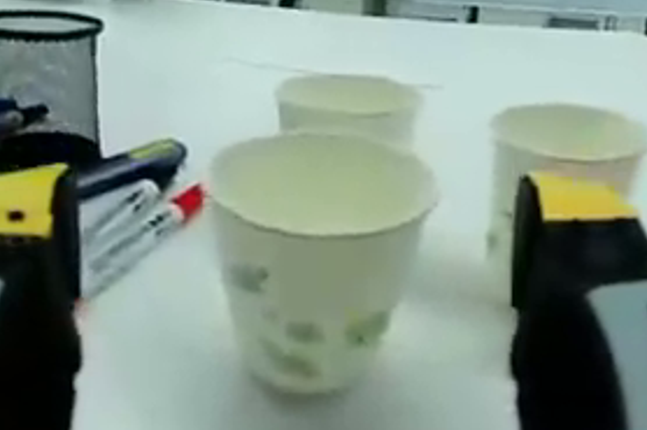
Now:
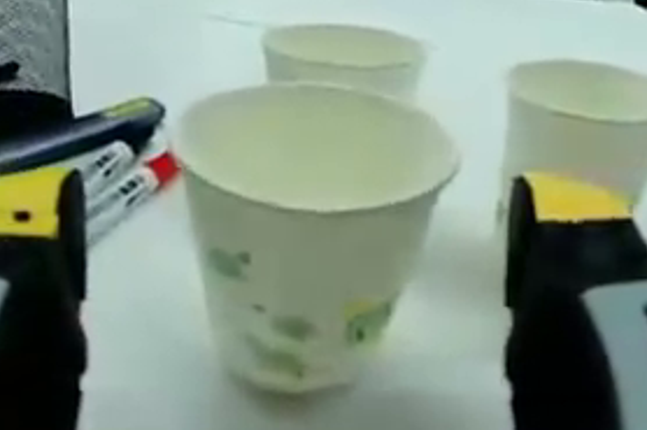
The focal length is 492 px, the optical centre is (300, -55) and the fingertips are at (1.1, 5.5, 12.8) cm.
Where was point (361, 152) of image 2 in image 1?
[360, 189]
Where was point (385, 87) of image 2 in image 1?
[383, 133]
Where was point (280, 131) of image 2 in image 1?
[290, 172]
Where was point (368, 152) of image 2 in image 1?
[365, 188]
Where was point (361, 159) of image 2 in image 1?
[360, 195]
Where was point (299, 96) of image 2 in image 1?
[306, 144]
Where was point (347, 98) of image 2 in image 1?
[348, 145]
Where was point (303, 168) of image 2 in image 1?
[311, 203]
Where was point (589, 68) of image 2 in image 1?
[571, 111]
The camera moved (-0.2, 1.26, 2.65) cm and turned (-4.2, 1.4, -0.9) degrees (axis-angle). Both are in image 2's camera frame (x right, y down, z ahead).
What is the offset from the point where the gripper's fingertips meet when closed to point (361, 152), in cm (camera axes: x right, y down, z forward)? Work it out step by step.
Match in image 1: (360, 189)
Lens distortion: too large to triangulate
Depth by eye ~ 13.9 cm
Right of the camera ~ 1.8 cm
Down from the camera ~ 6.3 cm
Offset = (right, down, depth) - fingertips = (1.8, 6.3, 13.9) - (1.1, 5.5, 12.8) = (0.7, 0.8, 1.1) cm
Is that point where the fingertips would close? maybe
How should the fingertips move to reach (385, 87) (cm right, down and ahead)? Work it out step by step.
Match in image 1: (383, 133)
Lens distortion: too large to triangulate
Depth by eye ~ 18.3 cm
Right of the camera ~ 3.3 cm
Down from the camera ~ 5.5 cm
Offset = (right, down, depth) - fingertips = (3.3, 5.5, 18.3) - (1.1, 5.5, 12.8) = (2.2, 0.0, 5.5) cm
Is that point where the fingertips would close? no
